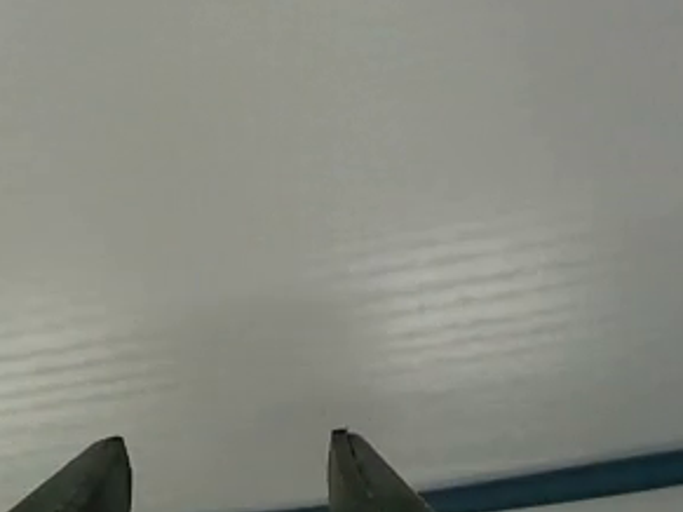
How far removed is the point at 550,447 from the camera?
0.234m

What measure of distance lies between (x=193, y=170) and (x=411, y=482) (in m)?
0.097

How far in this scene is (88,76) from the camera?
0.243 metres

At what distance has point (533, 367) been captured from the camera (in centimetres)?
23.6

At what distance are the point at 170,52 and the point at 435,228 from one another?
83 mm

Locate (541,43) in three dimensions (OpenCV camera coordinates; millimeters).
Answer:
(50, -54, 246)

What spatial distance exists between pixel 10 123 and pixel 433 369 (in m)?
0.127

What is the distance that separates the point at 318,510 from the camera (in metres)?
0.231

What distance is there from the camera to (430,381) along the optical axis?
9.26 inches

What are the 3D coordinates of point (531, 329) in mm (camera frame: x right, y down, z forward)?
(47, 19, 237)

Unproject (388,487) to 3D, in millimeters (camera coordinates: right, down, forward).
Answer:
(6, 29, 117)

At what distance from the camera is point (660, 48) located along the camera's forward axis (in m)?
0.247

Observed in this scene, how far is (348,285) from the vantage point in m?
0.238

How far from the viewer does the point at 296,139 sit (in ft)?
0.795

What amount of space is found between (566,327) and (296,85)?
0.092 meters

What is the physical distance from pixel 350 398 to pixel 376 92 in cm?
7.8

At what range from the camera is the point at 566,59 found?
0.807 feet

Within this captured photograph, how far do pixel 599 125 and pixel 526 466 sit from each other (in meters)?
0.088
